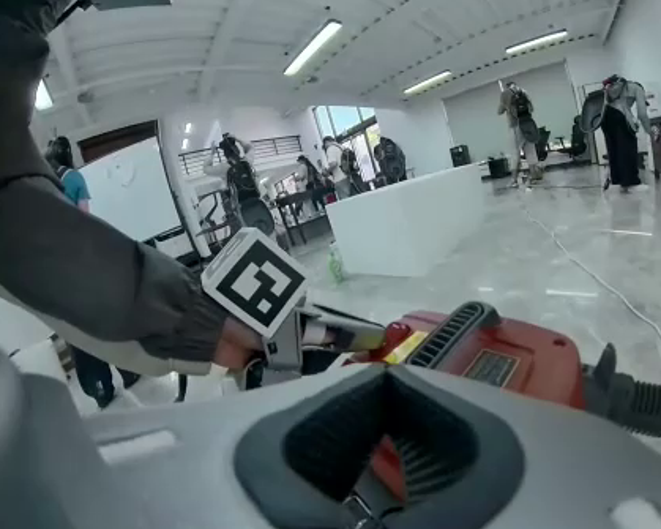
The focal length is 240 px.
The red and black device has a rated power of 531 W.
Measure how far the point at column 505, row 357 and the surface at column 437, row 93 are from each other. Roughly is fine. Answer: 6.9 meters.
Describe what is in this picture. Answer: An arm with a black-and-white marker cube at the wrist reaches to a red and black device near a grey object, in a bright white room where several people stand in the background.
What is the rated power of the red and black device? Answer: 531 W
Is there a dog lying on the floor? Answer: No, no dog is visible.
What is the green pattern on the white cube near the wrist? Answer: The pattern is black, not green.
Let me know the depth of the surface at column 319, row 272. Roughly is fine. Answer: 2.3 meters.
